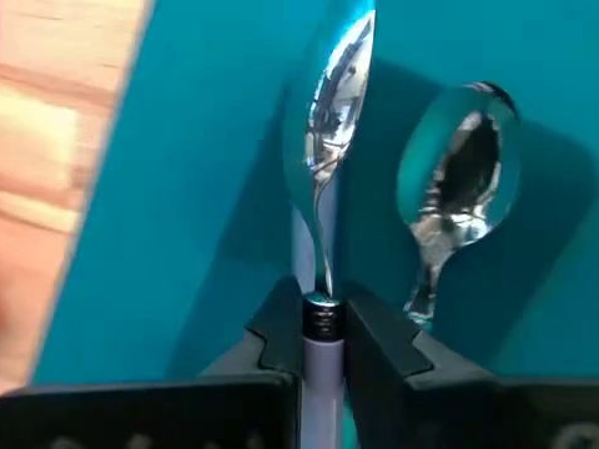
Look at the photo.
Looking at this photo, what's the depth of the point at 511,67?
5.0 inches

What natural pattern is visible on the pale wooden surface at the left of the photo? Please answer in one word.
Grain

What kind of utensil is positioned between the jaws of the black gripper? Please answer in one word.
Spoon

Estimate how far from the lens the point at 517,298 is.
5.3 inches

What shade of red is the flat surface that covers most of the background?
It is teal, not red.

